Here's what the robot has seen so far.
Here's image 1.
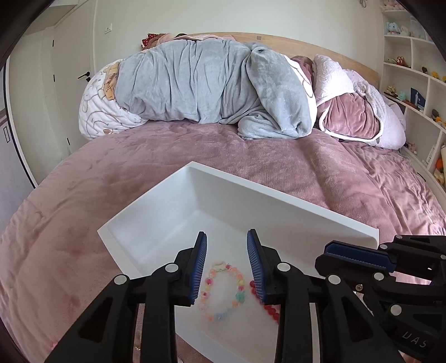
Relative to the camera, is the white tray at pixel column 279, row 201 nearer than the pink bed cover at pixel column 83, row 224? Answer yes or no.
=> yes
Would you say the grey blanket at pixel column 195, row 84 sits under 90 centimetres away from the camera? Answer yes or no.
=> yes
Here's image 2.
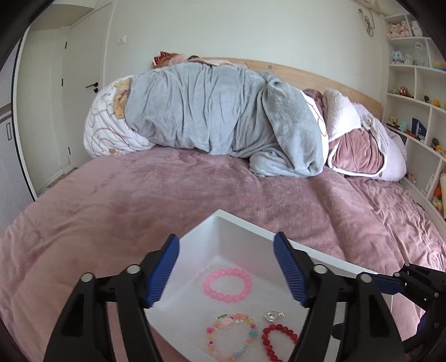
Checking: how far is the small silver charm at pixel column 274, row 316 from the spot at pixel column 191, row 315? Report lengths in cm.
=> 12.3 centimetres
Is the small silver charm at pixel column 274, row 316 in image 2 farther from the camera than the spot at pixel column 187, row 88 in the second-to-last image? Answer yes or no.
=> no
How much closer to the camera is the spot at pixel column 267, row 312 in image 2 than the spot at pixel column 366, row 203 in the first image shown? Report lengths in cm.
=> 7.7 centimetres
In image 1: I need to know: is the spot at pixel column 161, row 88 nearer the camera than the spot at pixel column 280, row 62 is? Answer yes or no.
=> no
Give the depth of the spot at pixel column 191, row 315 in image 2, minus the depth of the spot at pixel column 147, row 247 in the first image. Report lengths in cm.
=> -4.6 centimetres
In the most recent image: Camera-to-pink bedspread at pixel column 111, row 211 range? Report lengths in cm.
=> 36.0 centimetres
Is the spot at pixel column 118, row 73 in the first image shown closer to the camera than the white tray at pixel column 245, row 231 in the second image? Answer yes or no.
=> no
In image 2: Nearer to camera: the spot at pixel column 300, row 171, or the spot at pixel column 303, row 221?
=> the spot at pixel column 303, row 221
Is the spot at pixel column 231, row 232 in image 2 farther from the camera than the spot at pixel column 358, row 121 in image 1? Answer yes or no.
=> no
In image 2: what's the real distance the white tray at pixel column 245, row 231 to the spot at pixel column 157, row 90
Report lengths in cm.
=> 65.2 centimetres
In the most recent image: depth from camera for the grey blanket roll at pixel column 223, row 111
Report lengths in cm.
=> 62.3 centimetres
